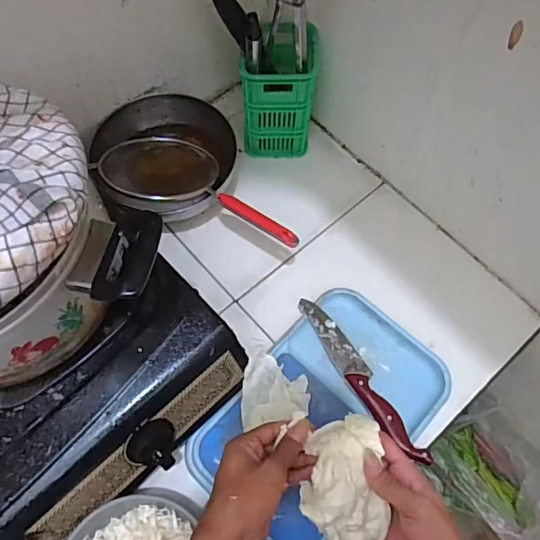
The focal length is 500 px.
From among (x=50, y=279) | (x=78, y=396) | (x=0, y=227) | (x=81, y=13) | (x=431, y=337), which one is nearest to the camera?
(x=0, y=227)

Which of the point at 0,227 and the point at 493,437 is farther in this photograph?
the point at 493,437

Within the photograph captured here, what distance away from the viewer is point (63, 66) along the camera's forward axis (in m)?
0.603

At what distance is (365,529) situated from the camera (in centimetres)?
44.3

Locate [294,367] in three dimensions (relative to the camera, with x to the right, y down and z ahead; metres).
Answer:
(0.030, 0.122, 0.618)

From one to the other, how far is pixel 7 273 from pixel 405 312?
1.699 feet

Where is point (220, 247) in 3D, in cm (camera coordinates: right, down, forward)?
(-7.2, -3.3, 71.8)

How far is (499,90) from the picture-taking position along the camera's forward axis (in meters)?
0.509

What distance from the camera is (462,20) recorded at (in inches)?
19.49

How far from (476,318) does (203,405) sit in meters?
0.385

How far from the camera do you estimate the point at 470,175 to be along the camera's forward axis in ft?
2.016

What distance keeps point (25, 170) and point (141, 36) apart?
0.398 m

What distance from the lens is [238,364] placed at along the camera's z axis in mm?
573

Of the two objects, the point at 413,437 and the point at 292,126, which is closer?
the point at 413,437

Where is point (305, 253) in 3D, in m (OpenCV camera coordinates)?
(0.050, -0.024, 0.704)

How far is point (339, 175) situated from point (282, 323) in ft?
0.880

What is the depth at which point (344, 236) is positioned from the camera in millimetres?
712

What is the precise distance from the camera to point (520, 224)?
0.602m

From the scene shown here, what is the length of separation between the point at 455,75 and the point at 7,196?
1.510 feet

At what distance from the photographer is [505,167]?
1.850ft

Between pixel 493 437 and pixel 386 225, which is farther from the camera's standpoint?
pixel 493 437

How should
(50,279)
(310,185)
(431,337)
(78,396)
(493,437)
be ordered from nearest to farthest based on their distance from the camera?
(50,279) < (78,396) < (431,337) < (310,185) < (493,437)

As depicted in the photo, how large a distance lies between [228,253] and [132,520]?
0.354 m
